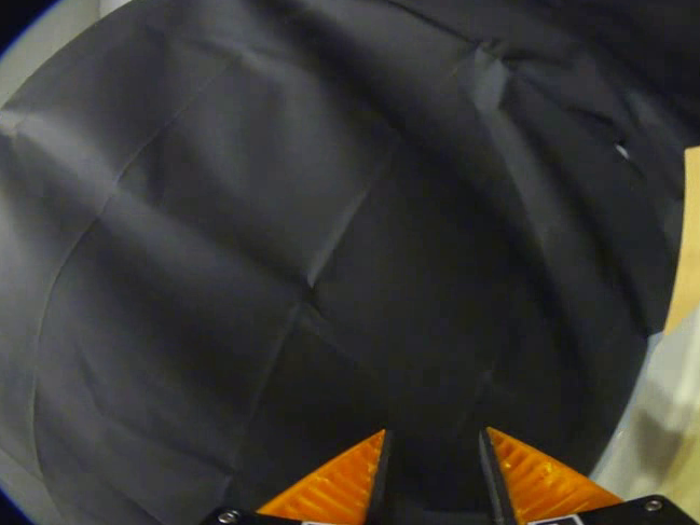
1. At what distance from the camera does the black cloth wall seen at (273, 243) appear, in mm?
507 mm
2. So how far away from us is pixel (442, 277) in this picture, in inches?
22.2 in
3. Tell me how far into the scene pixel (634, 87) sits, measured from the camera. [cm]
45.3 cm
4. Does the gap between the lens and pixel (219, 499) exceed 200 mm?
yes
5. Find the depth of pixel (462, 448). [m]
0.524 m
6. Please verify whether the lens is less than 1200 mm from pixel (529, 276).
yes
